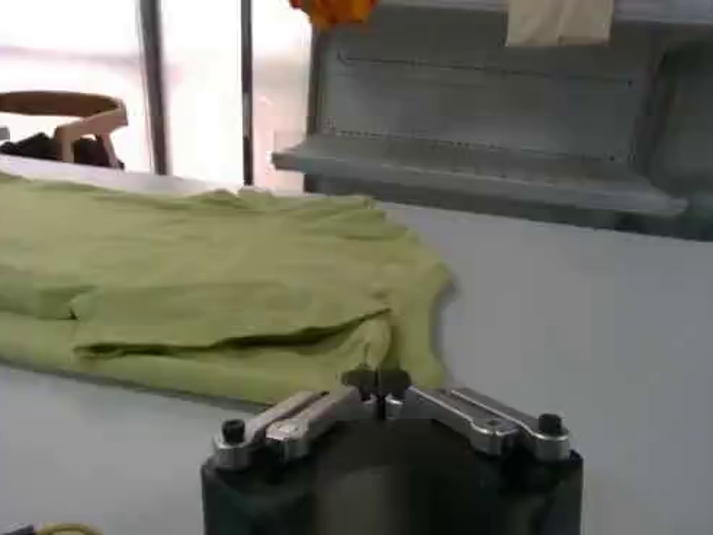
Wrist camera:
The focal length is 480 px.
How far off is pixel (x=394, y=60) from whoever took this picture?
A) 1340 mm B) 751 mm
A) 1340 mm
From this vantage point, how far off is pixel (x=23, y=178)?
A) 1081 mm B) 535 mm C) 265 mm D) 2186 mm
B) 535 mm
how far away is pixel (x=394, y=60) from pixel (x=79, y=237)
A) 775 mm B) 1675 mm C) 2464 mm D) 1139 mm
D) 1139 mm
